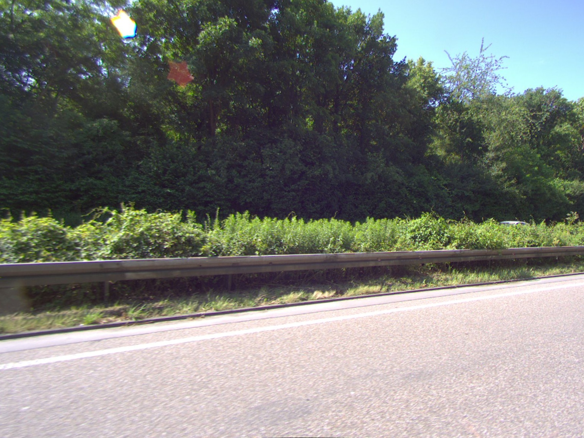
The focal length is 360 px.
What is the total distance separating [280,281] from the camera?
7.28 meters

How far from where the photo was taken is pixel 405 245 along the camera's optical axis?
8.92m

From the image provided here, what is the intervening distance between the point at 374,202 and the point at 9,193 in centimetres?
2400

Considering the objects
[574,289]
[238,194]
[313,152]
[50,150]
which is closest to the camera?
[574,289]

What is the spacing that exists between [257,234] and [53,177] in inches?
670

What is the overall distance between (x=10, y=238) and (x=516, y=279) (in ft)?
35.5

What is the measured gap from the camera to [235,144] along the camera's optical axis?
26074mm

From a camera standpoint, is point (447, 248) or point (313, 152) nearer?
point (447, 248)

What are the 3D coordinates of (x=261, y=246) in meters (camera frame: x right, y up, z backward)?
(-0.57, -0.51, -6.94)

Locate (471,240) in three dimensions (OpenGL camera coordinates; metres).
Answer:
(4.95, -0.57, -9.69)

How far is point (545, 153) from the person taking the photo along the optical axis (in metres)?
52.7

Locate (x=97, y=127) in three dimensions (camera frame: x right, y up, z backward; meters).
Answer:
(-11.29, 5.09, -21.51)

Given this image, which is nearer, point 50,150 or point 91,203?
point 50,150

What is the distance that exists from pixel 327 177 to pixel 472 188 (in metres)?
18.7

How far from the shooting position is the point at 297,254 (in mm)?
7042

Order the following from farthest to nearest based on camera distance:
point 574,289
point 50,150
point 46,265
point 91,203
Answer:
point 91,203
point 50,150
point 574,289
point 46,265

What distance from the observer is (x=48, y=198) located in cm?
1946

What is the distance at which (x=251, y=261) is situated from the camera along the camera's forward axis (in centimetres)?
666

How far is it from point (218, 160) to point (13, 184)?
10.8 metres

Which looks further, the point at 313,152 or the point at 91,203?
the point at 313,152

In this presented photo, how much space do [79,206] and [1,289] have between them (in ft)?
57.5

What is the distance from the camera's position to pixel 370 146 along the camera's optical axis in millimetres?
33831

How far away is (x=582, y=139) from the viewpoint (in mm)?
54943
